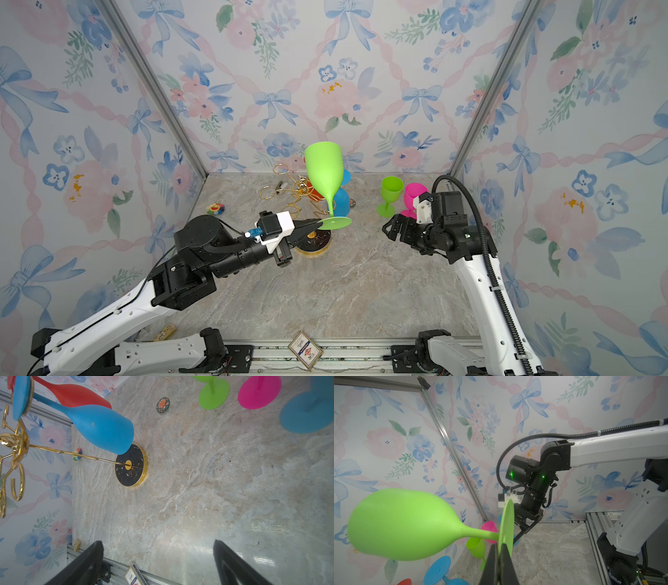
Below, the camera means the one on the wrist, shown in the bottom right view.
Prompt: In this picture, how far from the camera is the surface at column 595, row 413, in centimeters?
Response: Roughly 47.2 cm.

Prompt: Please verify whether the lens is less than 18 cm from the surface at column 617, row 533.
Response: nope

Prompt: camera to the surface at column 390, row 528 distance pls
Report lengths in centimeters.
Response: 11.1 cm, roughly.

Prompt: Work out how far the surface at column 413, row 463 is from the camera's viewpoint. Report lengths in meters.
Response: About 0.635 m from the camera.

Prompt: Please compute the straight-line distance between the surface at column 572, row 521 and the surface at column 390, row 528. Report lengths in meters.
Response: 0.794 m

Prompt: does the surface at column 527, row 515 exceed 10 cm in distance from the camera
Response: yep

